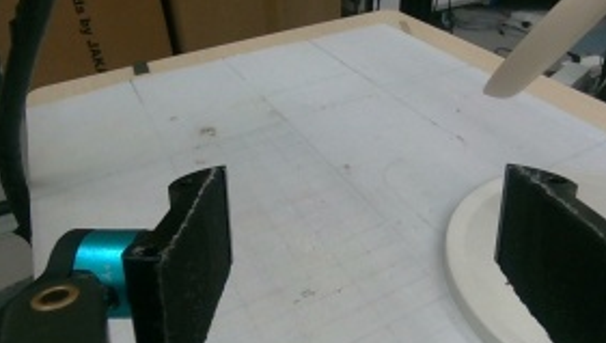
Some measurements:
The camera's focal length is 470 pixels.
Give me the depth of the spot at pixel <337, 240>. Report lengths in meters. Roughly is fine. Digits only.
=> 0.35
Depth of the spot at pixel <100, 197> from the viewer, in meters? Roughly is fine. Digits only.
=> 0.41
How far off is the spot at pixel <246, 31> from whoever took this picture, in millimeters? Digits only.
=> 2100
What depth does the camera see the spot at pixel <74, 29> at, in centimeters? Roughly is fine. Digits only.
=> 179
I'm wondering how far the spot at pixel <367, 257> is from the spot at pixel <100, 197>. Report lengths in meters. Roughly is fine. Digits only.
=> 0.24
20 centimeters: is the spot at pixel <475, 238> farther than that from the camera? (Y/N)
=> Y
